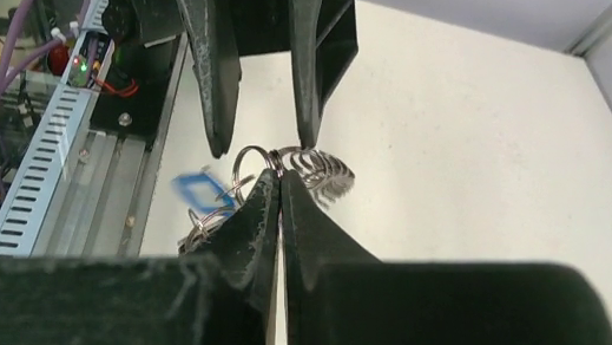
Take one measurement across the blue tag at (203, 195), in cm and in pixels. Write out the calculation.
Actual size ~ 3.9 cm
Edges: (191, 208), (218, 181)
Size in the image = sqrt((218 - 191)**2 + (208 - 181)**2) = 38 px
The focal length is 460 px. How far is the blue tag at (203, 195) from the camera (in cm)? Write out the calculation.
Distance from the camera = focal length * actual size / size in the image = 460 * 3.9 / 38 = 47.2 cm
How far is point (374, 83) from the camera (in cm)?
64.5
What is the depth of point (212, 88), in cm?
15.8
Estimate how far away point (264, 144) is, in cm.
53.1
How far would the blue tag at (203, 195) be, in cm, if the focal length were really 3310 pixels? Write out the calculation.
Distance from the camera = focal length * actual size / size in the image = 3310 * 3.9 / 38 = 339.7 cm
